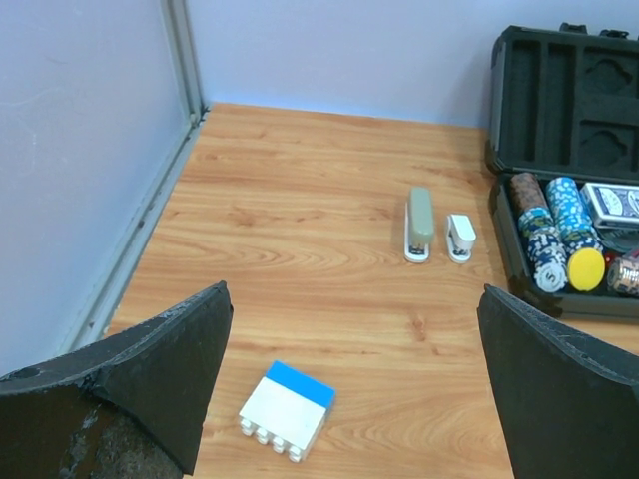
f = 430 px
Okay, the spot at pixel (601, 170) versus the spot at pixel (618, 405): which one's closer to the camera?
the spot at pixel (618, 405)

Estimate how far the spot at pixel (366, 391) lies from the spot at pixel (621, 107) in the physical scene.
about 54.2 cm

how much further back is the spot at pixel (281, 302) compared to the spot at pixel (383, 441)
about 10.0 cm

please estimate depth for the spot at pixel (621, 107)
about 58.1 cm

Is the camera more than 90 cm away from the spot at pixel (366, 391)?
no

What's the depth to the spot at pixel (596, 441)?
about 7.3 cm

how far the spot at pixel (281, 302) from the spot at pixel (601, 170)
about 48.1 cm

